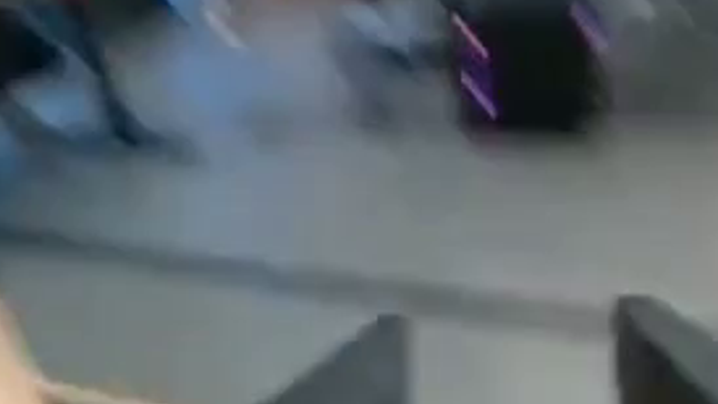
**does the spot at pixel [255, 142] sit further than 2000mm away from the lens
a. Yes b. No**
a.

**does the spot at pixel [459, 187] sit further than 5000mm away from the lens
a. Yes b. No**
b.

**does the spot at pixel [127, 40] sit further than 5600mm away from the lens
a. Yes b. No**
b.

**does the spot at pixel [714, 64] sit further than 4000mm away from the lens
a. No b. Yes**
a.

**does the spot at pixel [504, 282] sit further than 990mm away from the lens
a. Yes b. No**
a.

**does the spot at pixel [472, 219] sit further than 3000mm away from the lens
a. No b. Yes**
a.

